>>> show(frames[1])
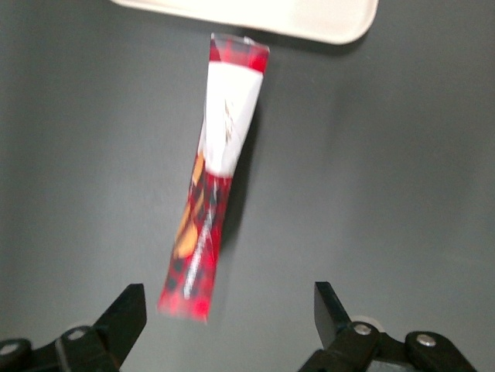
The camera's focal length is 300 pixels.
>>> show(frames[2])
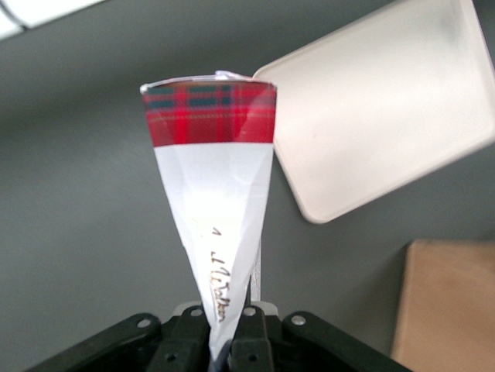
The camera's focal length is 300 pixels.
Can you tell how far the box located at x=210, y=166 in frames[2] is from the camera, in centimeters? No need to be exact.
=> 10 cm.
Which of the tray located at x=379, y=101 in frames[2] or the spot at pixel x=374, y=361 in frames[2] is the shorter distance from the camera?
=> The spot at pixel x=374, y=361 in frames[2].
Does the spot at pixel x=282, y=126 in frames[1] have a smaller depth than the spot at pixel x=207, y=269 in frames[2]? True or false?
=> False.
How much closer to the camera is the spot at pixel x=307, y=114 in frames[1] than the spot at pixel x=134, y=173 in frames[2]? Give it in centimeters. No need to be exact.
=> 15 cm.
